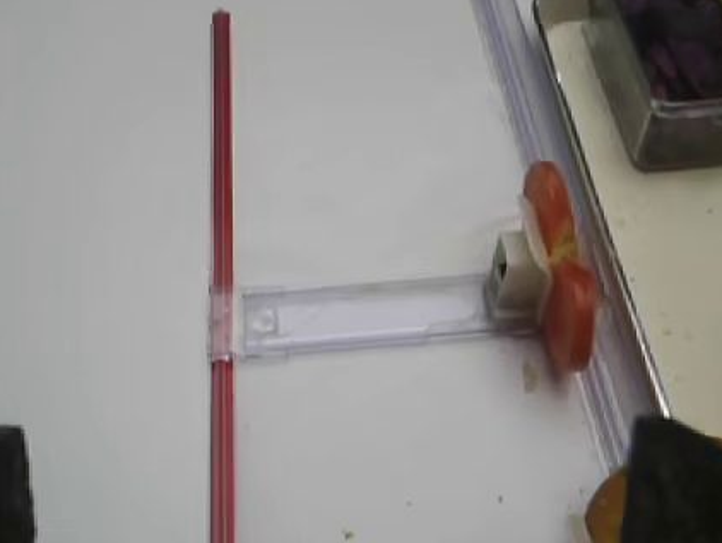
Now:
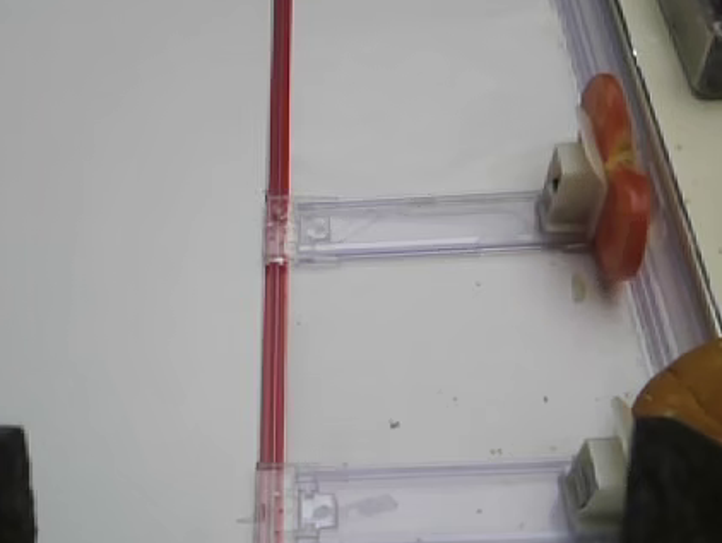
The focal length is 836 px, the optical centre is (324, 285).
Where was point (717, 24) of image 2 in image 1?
[654, 102]
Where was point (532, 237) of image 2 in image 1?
[481, 323]
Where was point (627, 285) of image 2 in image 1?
[577, 376]
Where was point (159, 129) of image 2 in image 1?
[96, 217]
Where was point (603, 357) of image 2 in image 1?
[556, 451]
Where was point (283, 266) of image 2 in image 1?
[229, 363]
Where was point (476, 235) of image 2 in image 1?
[424, 323]
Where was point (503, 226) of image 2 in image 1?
[451, 313]
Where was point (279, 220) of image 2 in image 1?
[224, 313]
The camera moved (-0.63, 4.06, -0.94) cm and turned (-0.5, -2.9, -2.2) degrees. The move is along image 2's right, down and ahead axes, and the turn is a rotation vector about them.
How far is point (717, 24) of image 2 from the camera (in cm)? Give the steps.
In image 1: (654, 102)
Lens distortion: small
Corrected for the turn = (654, 102) rotated by (0.5, 2.9, 2.2) degrees = (712, 104)
Disparity in y = 104 - 24 = 80 px
Pixels from centre = 104 - 285 = -181 px
Depth = (focal length * move down - pixels from centre * move ahead) / disparity = (836 * 4.06 - (-181) * (-0.94)) / 80 = (3394.16 - 170.14) / 80 = 3224.02 / 80 = 40.3 cm
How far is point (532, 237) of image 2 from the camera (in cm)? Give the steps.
In image 1: (481, 323)
Lens distortion: small
Corrected for the turn = (481, 323) rotated by (0.5, 2.9, 2.2) degrees = (524, 323)
Disparity in y = 323 - 237 = 86 px
Pixels from centre = 323 - 285 = 38 px
Depth = (focal length * move down - pixels from centre * move ahead) / disparity = (836 * 4.06 - 38 * (-0.94)) / 86 = (3394.16 - (-35.72)) / 86 = 3429.88 / 86 = 39.9 cm
